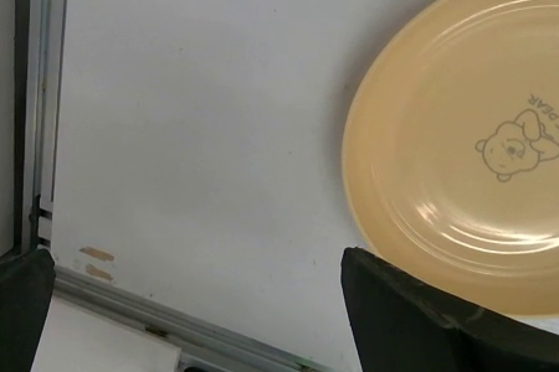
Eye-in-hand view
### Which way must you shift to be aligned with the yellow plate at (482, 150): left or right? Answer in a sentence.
Measured against the claw, the yellow plate at (482, 150) lies right.

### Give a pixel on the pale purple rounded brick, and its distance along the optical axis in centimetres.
I don't see any pale purple rounded brick in this image.

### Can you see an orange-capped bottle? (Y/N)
N.

